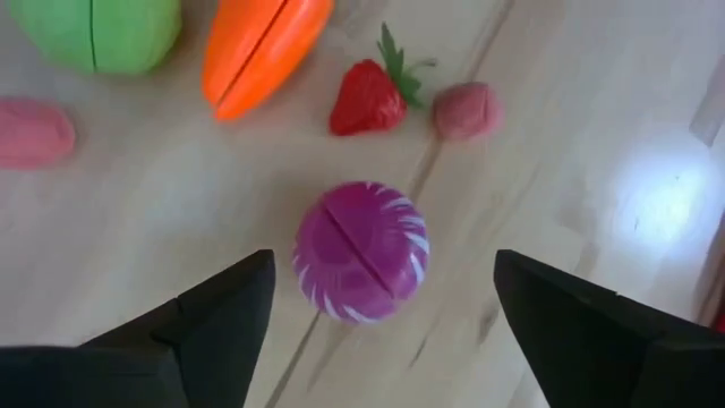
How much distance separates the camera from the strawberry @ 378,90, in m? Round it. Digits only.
0.15
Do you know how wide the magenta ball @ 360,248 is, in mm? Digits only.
53
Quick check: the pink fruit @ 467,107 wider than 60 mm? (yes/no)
No
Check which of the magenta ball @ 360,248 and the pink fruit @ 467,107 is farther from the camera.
pink fruit
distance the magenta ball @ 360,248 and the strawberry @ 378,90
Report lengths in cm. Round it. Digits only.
7
